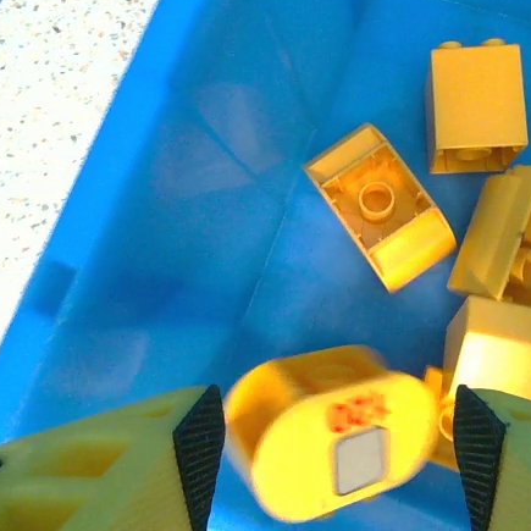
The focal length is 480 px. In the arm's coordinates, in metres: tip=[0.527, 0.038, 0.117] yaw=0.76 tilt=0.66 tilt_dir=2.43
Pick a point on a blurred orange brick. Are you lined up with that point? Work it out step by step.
Blurred orange brick: at (309, 422)
Where the gripper would land, going straight down: (351, 383)
Gap right in the picture: about -0.012 m
Gap up in the picture: about -0.009 m
Picture right, in the arm's axes = (cos(yaw), sin(yaw)) = (cos(0.76), sin(0.76)) = (0.725, 0.689)
Picture up, in the arm's axes = (-sin(yaw), cos(yaw)) = (-0.689, 0.725)
Move = gap right * picture right + gap up * picture up = -0.012 * (0.725, 0.689) + (-0.009) * (-0.689, 0.725) = (-0.002, -0.015) m
New position = tip + move = (0.527, 0.038) + (-0.002, -0.015) = (0.525, 0.023) m
Length of the move = sqrt((-0.002)^2 + (-0.015)^2) = 0.015 m
Lined up (within 0.02 m)? 0.015 < 0.02, so yes
